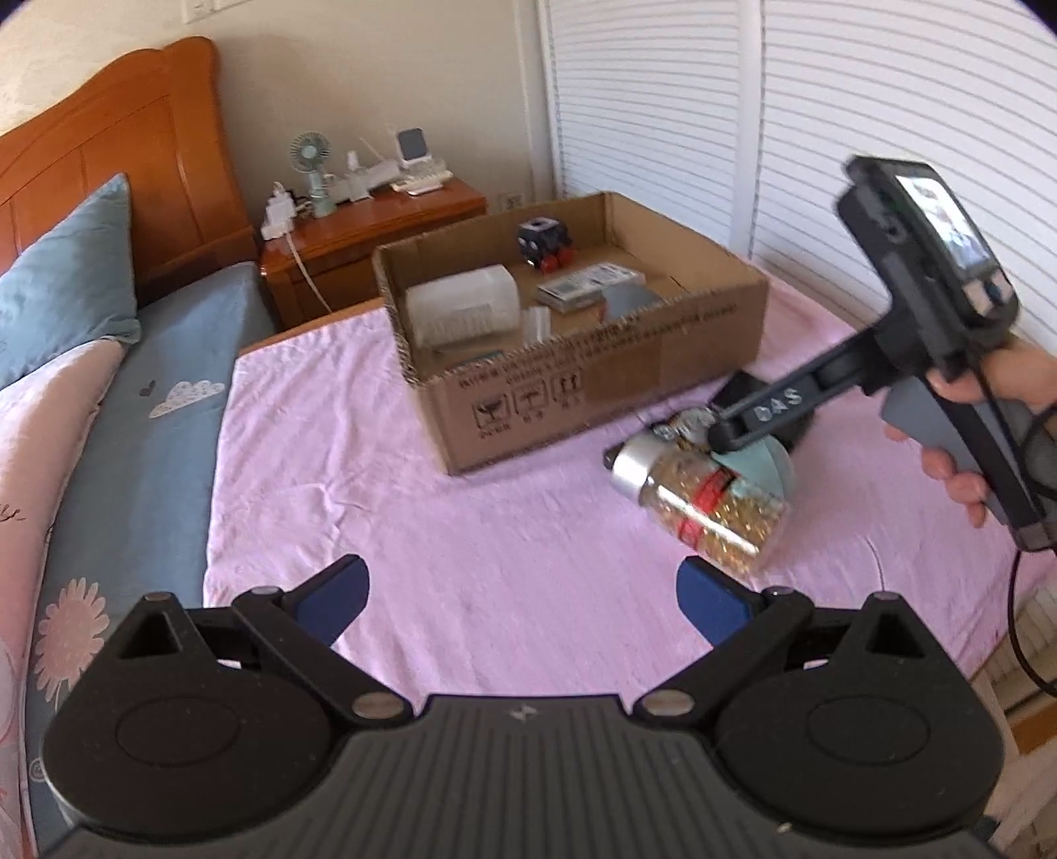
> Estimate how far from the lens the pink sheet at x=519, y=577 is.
250 millimetres
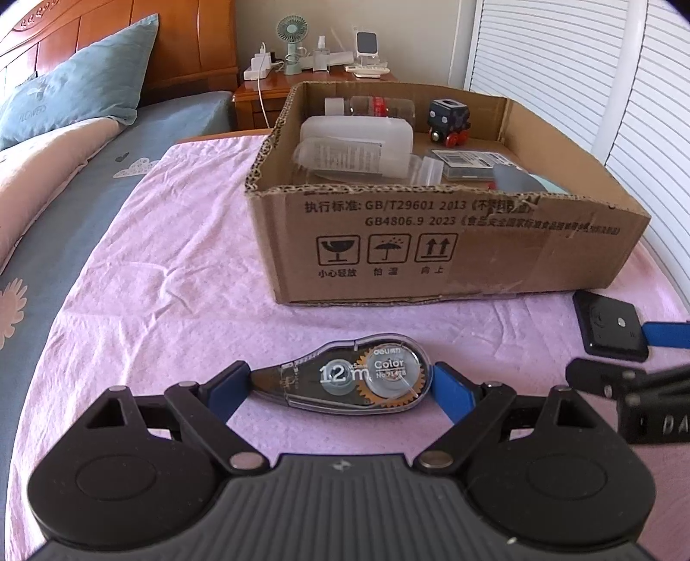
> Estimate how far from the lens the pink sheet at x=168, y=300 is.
181 millimetres
